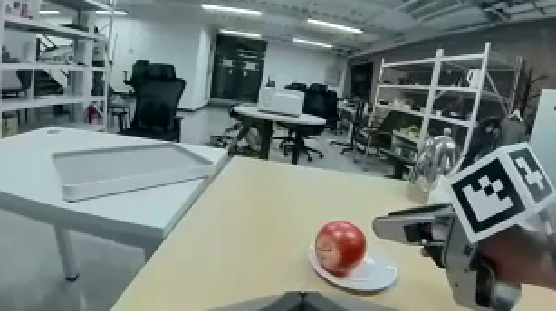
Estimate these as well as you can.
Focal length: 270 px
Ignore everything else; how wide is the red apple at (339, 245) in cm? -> around 7.8 cm
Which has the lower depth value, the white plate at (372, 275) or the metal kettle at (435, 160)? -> the white plate
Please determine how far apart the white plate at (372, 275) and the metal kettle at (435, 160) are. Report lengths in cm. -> around 51.2 cm
